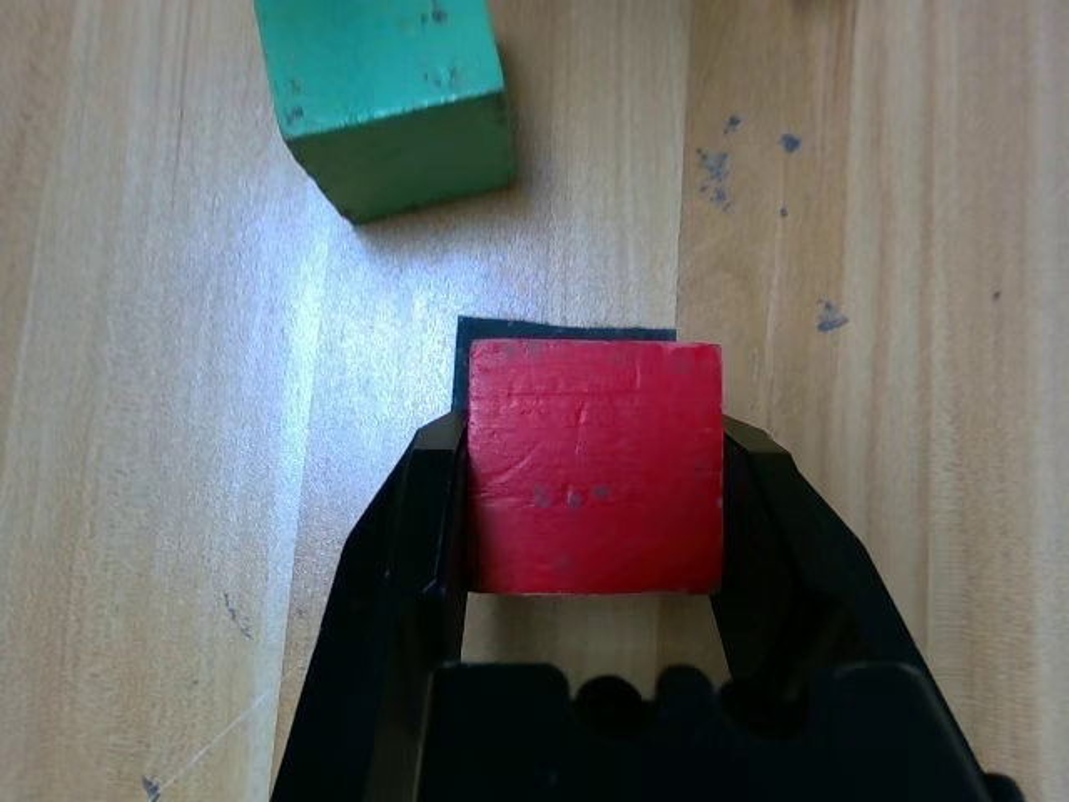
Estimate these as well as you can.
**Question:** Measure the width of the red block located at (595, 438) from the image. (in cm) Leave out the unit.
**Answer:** 4.1

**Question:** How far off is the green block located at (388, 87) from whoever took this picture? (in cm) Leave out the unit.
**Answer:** 12.1

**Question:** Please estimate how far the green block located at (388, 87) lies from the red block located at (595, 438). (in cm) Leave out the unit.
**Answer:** 7.5

